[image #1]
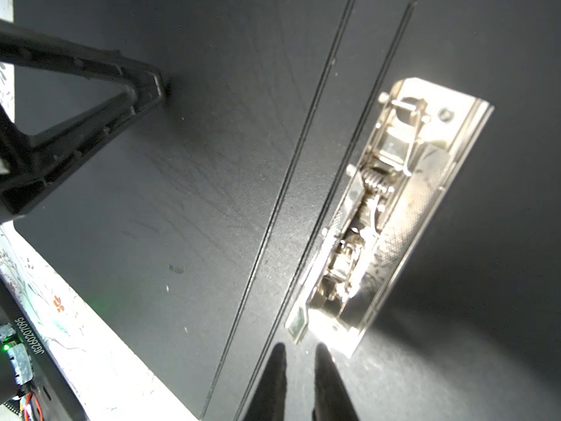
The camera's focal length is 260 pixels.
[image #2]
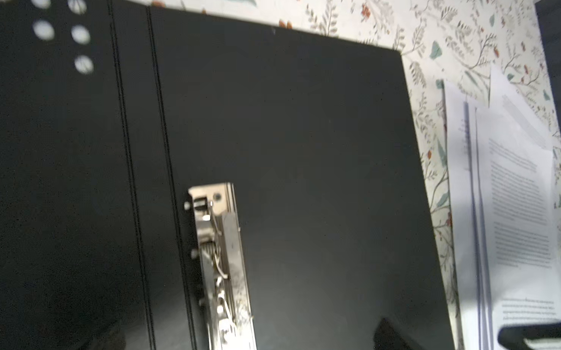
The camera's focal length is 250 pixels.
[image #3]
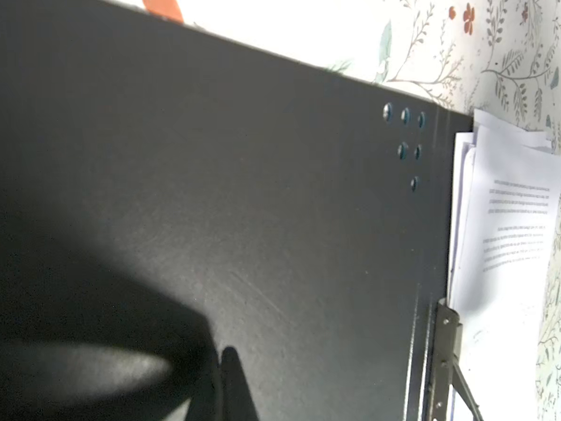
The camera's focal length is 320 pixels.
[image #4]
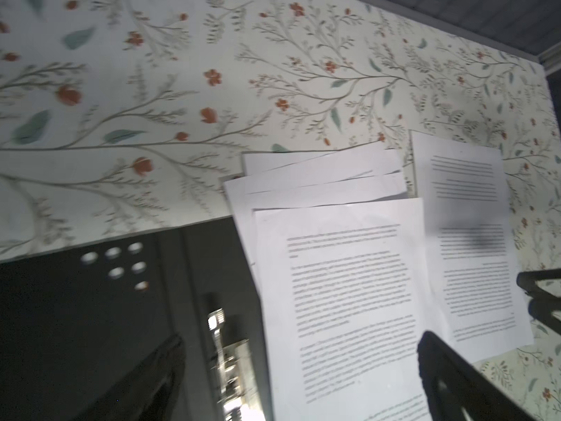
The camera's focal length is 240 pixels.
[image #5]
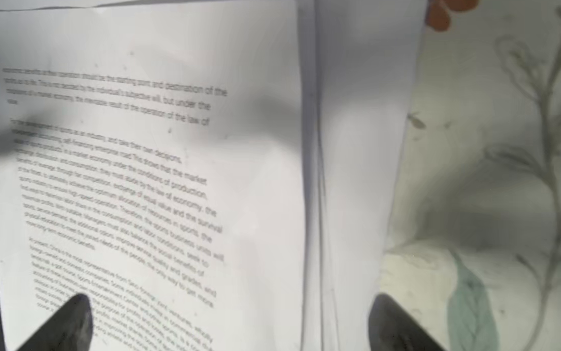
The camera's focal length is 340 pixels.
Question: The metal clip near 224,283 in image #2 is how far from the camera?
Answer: 139 millimetres

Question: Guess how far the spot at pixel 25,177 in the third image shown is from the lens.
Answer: 57 millimetres

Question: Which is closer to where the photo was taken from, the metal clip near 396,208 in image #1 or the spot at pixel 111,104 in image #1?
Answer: the metal clip near 396,208 in image #1

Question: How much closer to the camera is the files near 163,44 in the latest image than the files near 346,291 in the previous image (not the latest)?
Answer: 126 millimetres

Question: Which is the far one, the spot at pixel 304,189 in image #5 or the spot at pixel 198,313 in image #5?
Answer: the spot at pixel 198,313 in image #5

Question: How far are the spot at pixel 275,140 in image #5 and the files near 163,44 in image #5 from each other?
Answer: 58 millimetres

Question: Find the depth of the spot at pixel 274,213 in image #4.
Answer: 244 millimetres

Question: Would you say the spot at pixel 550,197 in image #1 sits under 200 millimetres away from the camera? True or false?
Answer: true

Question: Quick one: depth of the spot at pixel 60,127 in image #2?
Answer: 111 millimetres

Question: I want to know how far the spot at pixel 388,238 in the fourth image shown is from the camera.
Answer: 280 millimetres

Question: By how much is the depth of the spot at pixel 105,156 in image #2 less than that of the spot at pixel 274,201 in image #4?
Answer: 126 millimetres

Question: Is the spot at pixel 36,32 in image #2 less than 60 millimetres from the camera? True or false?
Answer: false

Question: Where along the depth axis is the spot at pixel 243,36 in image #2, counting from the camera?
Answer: 179 millimetres

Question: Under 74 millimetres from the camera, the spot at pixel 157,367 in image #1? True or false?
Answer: false

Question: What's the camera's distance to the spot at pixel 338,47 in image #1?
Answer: 93 millimetres

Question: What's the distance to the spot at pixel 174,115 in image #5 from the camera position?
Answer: 135 millimetres

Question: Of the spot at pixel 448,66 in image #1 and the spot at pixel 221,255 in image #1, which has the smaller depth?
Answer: the spot at pixel 448,66 in image #1

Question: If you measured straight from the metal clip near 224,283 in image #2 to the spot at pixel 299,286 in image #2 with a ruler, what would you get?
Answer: 56 millimetres

